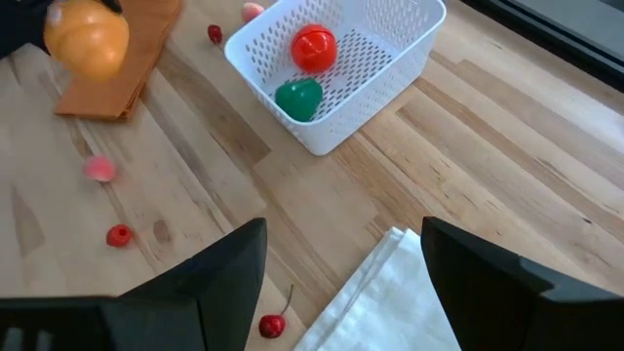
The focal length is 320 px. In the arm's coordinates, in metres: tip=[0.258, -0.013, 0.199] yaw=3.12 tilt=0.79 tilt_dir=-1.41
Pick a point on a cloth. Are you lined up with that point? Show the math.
Cloth: at (384, 316)
Spot straight below the gripper: (369, 283)
Error right in the image ≈ 0.012 m
Error up in the image ≈ -0.027 m
Image right, in the arm's axes = (cos(yaw), sin(yaw)) = (cos(3.12), sin(3.12)) = (-1.000, 0.022)
Image up, in the arm's axes = (-sin(yaw), cos(yaw)) = (-0.022, -1.000)
Move = error right · image right + error up · image up = 0.012 · (-1.000, 0.022) + (-0.027) · (-0.022, -1.000) = (-0.011, 0.027) m
Target = tip + move = (0.258, -0.013) + (-0.011, 0.027) = (0.247, 0.014) m
Length of the move = √((-0.011)² + 0.027²) = 0.029 m
Lined up (within 0.02 m)? 0.029 ≥ 0.02, so no
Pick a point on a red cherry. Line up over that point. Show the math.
Red cherry: at (271, 326)
Spot straight below the gripper: (369, 283)
Error right in the image ≈ -0.089 m
Error up in the image ≈ -0.036 m
Image right, in the arm's axes = (cos(yaw), sin(yaw)) = (cos(3.12), sin(3.12)) = (-1.000, 0.022)
Image up, in the arm's axes = (-sin(yaw), cos(yaw)) = (-0.022, -1.000)
Move = error right · image right + error up · image up = -0.089 · (-1.000, 0.022) + (-0.036) · (-0.022, -1.000) = (0.090, 0.034) m
Target = tip + move = (0.258, -0.013) + (0.090, 0.034) = (0.348, 0.021) m
Length of the move = √(0.090² + 0.034²) = 0.096 m
Lined up before the move (within 0.02 m)? 0.096 ≥ 0.02, so no
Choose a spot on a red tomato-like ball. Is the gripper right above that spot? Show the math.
Red tomato-like ball: at (313, 47)
Spot straight below the gripper: (369, 283)
Error right in the image ≈ -0.047 m
Error up in the image ≈ 0.255 m
Image right, in the arm's axes = (cos(yaw), sin(yaw)) = (cos(3.12), sin(3.12)) = (-1.000, 0.022)
Image up, in the arm's axes = (-sin(yaw), cos(yaw)) = (-0.022, -1.000)
Move = error right · image right + error up · image up = -0.047 · (-1.000, 0.022) + 0.255 · (-0.022, -1.000) = (0.041, -0.256) m
Target = tip + move = (0.258, -0.013) + (0.041, -0.256) = (0.299, -0.269) m
Length of the move = √(0.041² + (-0.256)²) = 0.259 m
Lined up (within 0.02 m)? 0.259 ≥ 0.02, so no
